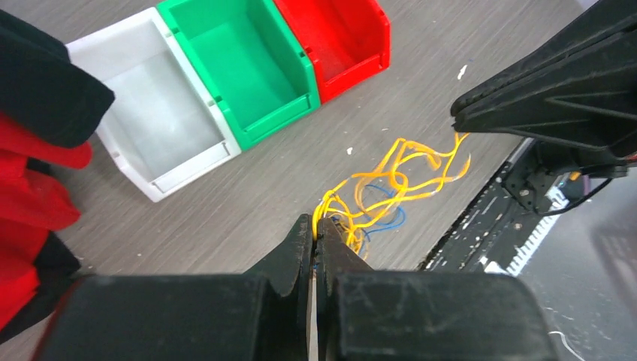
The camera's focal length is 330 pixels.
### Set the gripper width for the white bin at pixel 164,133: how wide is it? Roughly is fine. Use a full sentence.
From the image, the width of the white bin at pixel 164,133 is estimated at 12 cm.

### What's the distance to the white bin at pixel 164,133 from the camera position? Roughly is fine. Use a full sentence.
The camera is separated from the white bin at pixel 164,133 by 42 cm.

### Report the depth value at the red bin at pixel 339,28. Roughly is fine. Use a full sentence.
The camera sees the red bin at pixel 339,28 at a depth of 48 cm.

